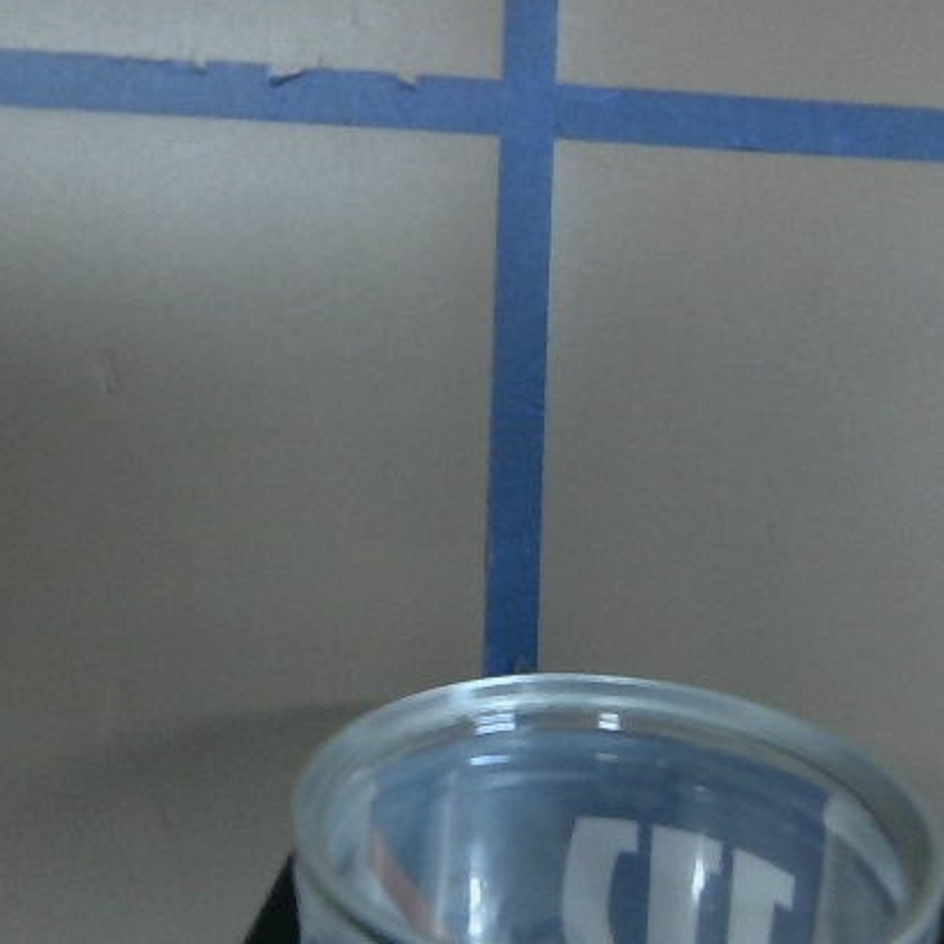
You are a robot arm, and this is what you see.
[INFO] the can camera range: 6.7in
